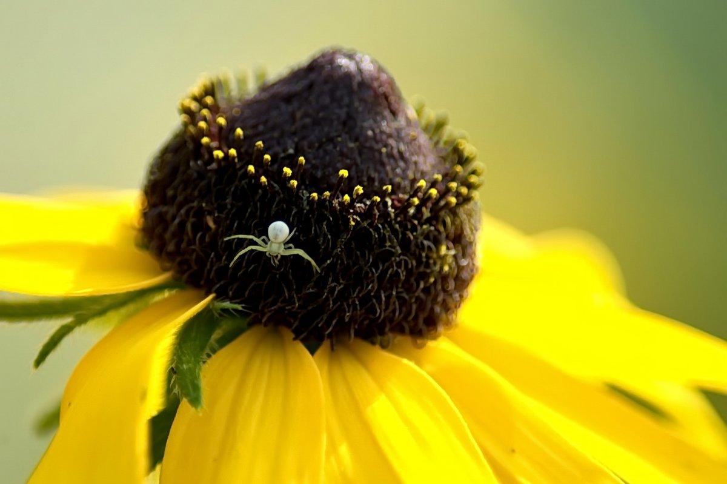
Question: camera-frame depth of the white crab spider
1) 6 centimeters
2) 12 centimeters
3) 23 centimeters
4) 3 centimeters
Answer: 1

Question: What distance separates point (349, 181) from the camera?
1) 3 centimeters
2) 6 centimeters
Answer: 2

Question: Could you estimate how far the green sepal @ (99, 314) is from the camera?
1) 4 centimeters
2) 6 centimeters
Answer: 2

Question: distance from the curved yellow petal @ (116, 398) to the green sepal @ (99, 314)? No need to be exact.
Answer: 1 centimeter

